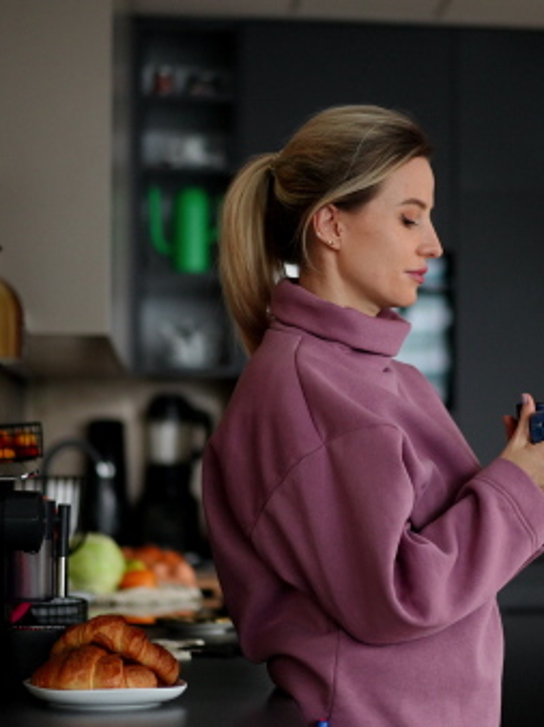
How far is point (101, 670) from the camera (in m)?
1.678
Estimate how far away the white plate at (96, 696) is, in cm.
166.4
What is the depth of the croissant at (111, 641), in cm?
173.0
